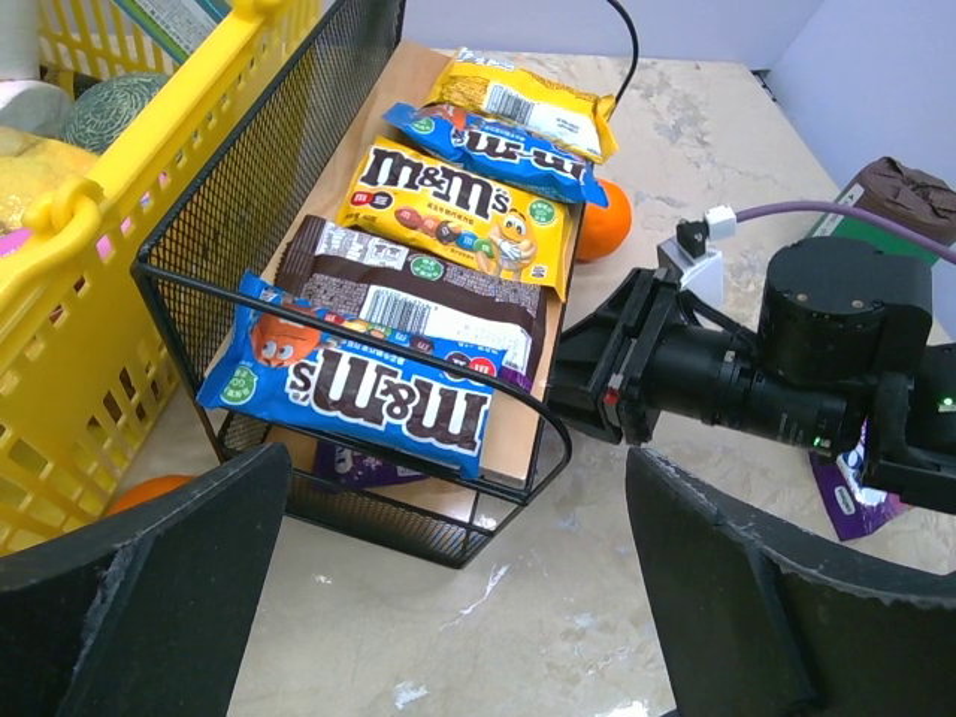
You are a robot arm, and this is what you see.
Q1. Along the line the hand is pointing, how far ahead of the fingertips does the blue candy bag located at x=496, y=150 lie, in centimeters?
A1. 23.6 cm more.

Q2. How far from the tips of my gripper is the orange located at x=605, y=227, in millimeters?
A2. It's 416 mm.

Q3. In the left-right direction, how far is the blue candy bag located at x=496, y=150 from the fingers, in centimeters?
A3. I'd say 1.5 cm right.

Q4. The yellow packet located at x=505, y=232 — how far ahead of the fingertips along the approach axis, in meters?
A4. 0.185 m.

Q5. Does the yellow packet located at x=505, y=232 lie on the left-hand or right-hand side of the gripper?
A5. For the yellow packet located at x=505, y=232, it's right.

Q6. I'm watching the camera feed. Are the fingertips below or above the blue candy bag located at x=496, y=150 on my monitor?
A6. In the picture, the fingertips are below the blue candy bag located at x=496, y=150.

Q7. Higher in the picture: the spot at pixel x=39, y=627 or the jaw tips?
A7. The jaw tips are higher in the picture.

